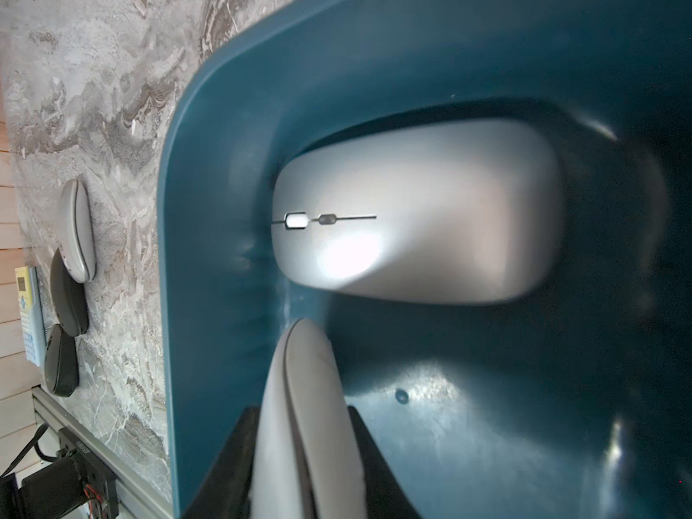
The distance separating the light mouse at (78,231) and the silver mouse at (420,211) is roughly 14.1 inches.
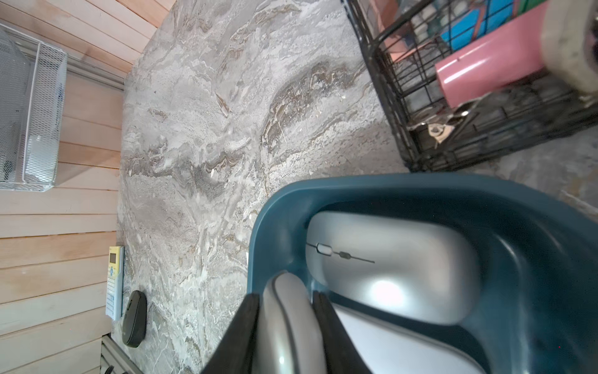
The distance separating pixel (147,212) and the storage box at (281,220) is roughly 16.4 inches.
